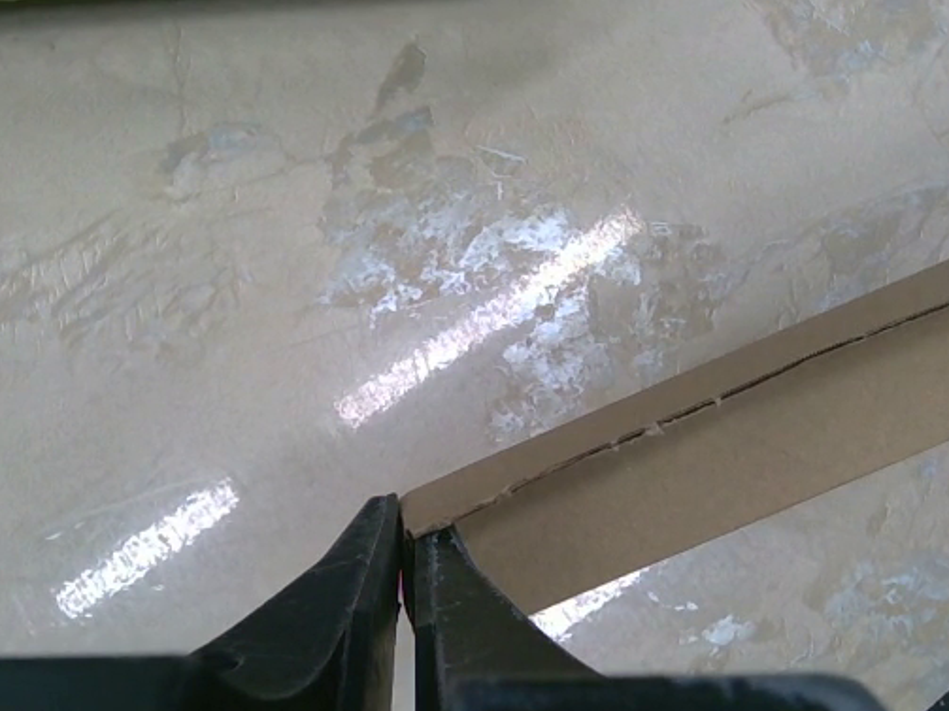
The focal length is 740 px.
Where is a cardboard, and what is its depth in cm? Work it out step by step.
Pixel: (925, 359)
Opposite edges: (717, 361), (780, 510)
Span in pixels = √((780 − 717)² + (510 − 361)²) = 162 px
True span ≈ 3.6 cm
Distance = focal length × true span ÷ span in pixels = 740 × 3.6 ÷ 162 = 16.4 cm
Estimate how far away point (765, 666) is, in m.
0.282
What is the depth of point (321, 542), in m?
0.275
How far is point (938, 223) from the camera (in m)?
0.311
